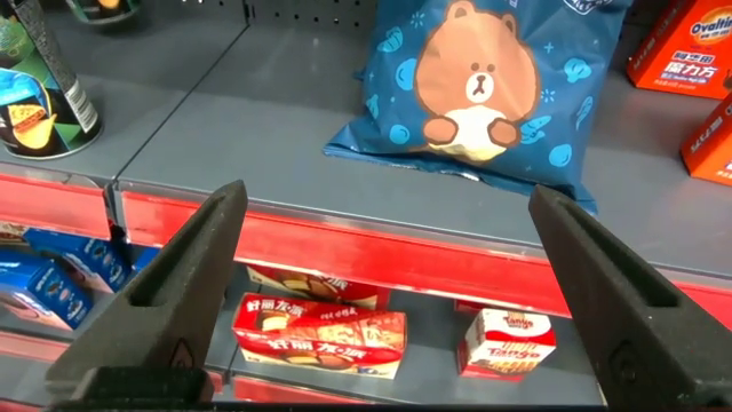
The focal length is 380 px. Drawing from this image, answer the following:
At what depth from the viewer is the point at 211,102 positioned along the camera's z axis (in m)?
0.352

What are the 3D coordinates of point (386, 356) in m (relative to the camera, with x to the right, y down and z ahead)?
(0.030, 0.225, 0.549)

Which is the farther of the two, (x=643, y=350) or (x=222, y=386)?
(x=222, y=386)

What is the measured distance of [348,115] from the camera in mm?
356

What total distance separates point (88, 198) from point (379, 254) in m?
0.219

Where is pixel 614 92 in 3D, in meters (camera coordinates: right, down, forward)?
(0.290, -0.130, 0.433)

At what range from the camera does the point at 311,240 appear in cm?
27.3

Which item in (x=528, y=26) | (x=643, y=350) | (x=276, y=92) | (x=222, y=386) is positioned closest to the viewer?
(x=643, y=350)

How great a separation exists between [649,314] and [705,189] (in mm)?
350

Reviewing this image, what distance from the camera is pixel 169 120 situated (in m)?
0.328

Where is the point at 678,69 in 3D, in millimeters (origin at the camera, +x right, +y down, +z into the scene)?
(353, -152, 419)

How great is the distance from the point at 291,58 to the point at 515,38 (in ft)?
0.830

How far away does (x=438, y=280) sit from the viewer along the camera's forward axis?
0.282 m

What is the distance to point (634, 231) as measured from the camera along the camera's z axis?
0.285 metres

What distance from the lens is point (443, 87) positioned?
0.267 meters

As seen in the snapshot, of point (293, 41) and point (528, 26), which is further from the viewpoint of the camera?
point (293, 41)

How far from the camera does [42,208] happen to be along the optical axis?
0.931 feet

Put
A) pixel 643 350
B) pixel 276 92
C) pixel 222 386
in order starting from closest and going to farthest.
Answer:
pixel 643 350 → pixel 276 92 → pixel 222 386

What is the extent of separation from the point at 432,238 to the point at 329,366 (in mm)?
415

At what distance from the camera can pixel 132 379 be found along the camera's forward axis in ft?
0.194

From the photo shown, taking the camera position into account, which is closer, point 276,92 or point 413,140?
point 413,140

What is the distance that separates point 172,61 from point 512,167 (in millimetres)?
357

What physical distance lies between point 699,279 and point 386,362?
411 millimetres
